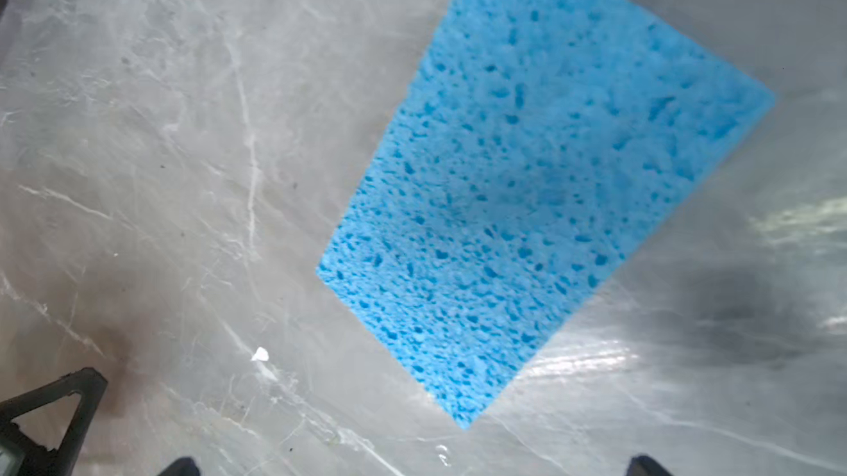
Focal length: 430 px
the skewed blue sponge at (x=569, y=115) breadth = 0.076 m.
